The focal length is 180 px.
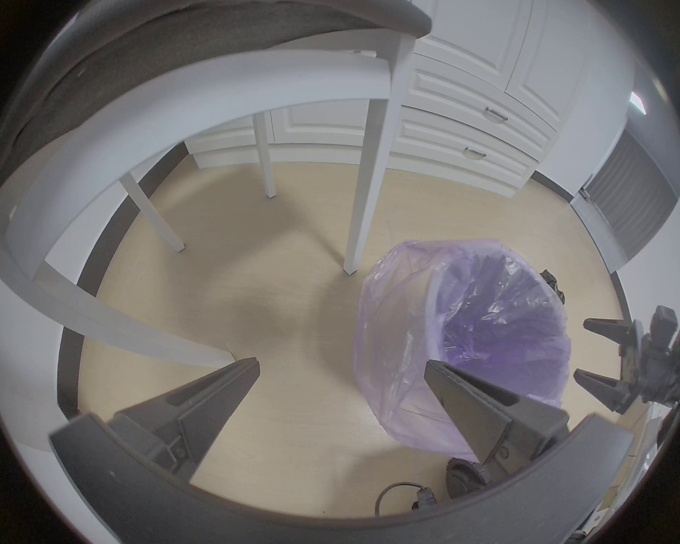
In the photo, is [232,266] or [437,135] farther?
[437,135]

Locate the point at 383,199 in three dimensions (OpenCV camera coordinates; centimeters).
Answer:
(14.9, -25.0, 58.9)

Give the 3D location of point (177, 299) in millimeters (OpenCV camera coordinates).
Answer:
(-406, 66, 363)

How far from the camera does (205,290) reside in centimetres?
38.4

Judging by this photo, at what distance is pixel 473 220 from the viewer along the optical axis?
0.58m

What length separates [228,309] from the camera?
0.37 metres

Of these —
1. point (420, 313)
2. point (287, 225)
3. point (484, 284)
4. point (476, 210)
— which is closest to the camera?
point (420, 313)

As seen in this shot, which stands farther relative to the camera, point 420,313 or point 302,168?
point 302,168

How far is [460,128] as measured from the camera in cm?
49.0

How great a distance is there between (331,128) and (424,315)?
692mm

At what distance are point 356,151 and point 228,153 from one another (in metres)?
0.52

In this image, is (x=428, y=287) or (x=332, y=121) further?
(x=332, y=121)

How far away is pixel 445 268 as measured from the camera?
0.16 m

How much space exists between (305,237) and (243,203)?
0.26 m

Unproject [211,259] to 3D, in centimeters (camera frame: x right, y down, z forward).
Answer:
(-33.9, -3.6, 42.6)

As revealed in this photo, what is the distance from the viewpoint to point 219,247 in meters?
0.45

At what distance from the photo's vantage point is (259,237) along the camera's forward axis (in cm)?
46.9

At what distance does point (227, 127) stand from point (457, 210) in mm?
919

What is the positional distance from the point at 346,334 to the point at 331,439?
20.5 cm

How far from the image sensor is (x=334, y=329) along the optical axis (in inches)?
14.44

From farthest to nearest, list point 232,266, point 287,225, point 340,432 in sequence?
point 287,225, point 232,266, point 340,432

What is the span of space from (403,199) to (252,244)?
506 millimetres

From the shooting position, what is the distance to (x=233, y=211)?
514mm
